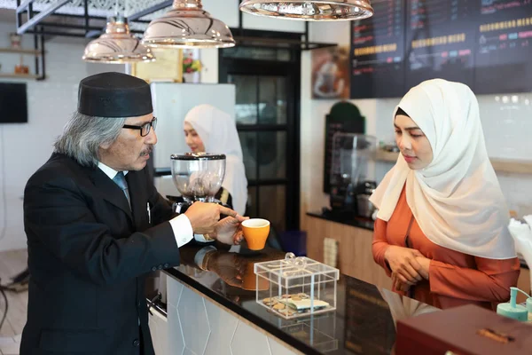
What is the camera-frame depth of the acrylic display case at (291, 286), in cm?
161.7
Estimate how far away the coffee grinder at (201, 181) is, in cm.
247.5
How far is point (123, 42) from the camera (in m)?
3.123
